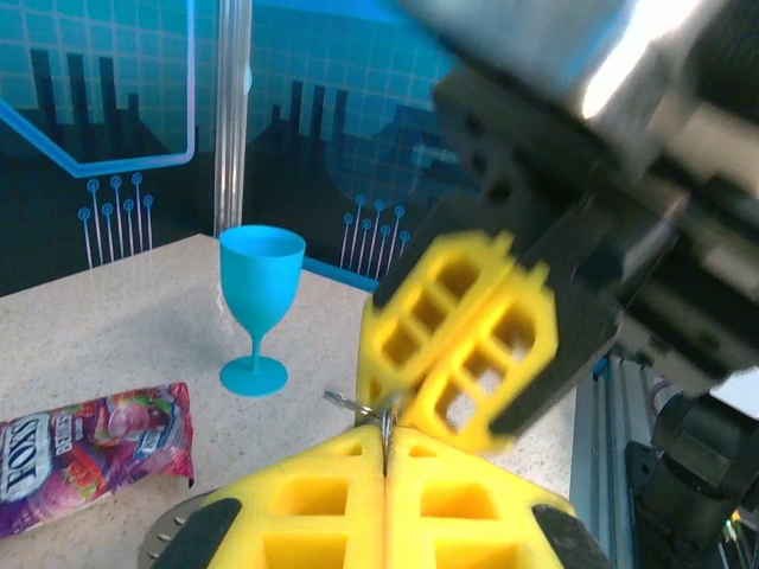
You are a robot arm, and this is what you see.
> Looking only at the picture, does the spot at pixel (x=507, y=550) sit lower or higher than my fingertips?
The spot at pixel (x=507, y=550) is lower in the picture.
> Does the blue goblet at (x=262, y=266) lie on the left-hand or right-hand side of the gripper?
Left, I think.
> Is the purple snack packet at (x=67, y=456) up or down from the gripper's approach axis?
Shift down.
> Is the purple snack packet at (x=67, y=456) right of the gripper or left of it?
My answer: left.
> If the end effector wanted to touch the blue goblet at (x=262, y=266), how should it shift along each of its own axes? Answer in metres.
Go 0.11 metres left, 0.10 metres down and 0.31 metres forward.
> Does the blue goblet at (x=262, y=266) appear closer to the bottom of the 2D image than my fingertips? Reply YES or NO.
NO.
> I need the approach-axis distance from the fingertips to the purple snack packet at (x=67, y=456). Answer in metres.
That'd be 0.17 metres.
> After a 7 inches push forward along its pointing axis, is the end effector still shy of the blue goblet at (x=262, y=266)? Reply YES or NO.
YES
